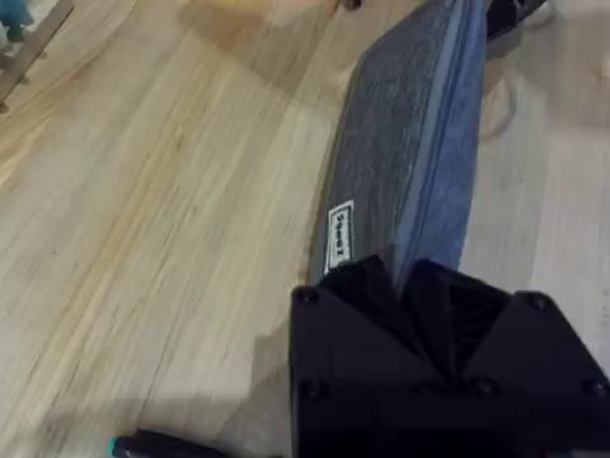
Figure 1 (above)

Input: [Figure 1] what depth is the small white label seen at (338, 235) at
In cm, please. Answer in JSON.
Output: {"answer_cm": 22.9}
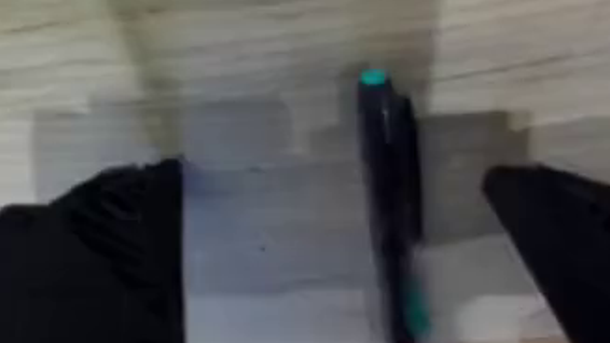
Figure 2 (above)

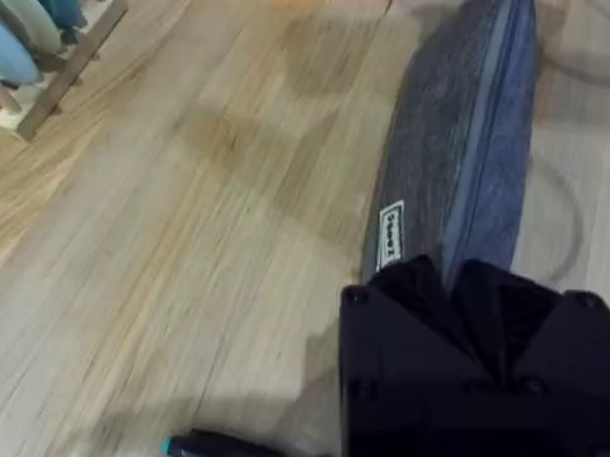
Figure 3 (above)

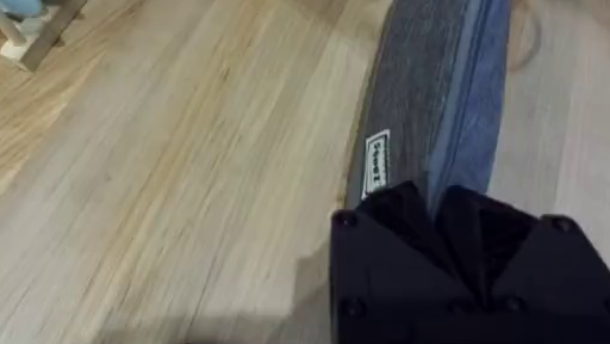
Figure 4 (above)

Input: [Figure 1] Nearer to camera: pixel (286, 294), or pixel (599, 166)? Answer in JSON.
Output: {"answer": "pixel (286, 294)"}
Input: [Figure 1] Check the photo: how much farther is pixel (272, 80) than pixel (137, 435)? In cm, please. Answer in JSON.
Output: {"answer_cm": 10.4}
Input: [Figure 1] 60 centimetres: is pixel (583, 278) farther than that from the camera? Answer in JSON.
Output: {"answer": false}
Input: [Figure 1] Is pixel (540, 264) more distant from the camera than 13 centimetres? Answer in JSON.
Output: {"answer": true}
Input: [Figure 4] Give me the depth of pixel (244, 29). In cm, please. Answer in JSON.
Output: {"answer_cm": 31.6}
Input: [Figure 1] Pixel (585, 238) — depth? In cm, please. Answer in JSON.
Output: {"answer_cm": 31.0}
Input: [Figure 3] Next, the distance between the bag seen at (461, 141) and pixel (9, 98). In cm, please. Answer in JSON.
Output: {"answer_cm": 25.6}
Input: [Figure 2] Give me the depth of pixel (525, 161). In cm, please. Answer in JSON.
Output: {"answer_cm": 22.1}
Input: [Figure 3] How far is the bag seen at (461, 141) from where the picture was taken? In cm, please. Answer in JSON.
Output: {"answer_cm": 20.5}
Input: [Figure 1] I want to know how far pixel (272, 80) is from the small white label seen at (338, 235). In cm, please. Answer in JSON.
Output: {"answer_cm": 15.1}
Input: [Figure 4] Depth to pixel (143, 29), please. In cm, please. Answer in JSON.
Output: {"answer_cm": 31.1}
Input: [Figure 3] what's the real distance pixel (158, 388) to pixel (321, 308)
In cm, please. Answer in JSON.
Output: {"answer_cm": 9.5}
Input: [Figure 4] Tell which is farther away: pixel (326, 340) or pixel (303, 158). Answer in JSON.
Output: {"answer": "pixel (303, 158)"}
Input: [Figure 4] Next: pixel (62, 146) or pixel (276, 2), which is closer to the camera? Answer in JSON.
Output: {"answer": "pixel (62, 146)"}
